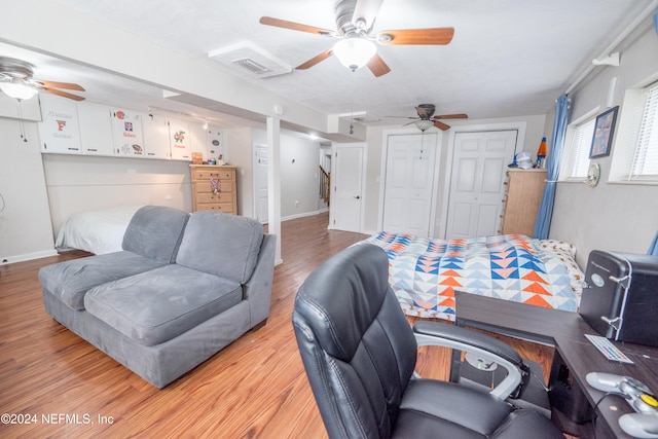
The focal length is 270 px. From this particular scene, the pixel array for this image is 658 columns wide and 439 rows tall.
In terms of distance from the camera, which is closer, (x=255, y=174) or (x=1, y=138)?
(x=1, y=138)

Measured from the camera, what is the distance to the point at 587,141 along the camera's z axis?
262 centimetres

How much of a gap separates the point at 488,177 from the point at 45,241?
707 cm

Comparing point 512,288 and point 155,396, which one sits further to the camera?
point 512,288

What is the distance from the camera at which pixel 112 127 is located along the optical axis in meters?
4.32

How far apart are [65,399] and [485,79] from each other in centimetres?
423

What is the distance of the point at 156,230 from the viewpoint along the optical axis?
2463 mm

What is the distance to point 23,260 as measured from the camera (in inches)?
146

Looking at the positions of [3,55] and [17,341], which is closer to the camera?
[17,341]

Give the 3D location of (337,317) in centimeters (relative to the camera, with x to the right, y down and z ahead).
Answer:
(2, 26, 70)

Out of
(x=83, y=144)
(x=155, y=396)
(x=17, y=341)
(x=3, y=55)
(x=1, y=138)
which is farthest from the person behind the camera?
(x=83, y=144)

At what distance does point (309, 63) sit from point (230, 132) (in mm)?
4772

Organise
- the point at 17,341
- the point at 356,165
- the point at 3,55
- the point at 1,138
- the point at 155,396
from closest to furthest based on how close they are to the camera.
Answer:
the point at 155,396 < the point at 17,341 < the point at 3,55 < the point at 1,138 < the point at 356,165

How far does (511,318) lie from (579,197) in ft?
6.22

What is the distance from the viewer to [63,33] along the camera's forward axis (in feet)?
5.77

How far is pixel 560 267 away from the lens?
2.10 meters

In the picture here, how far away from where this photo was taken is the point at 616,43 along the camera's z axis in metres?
1.86

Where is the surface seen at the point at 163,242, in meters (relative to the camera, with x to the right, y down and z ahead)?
(-1.49, 0.20, 2.41)

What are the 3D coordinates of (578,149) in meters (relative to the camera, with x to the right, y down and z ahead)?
(2.64, -0.74, 2.82)

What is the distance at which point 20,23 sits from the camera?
1.59 m

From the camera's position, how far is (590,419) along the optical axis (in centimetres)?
125

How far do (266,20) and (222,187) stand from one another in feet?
15.5

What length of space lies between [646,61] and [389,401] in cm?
248
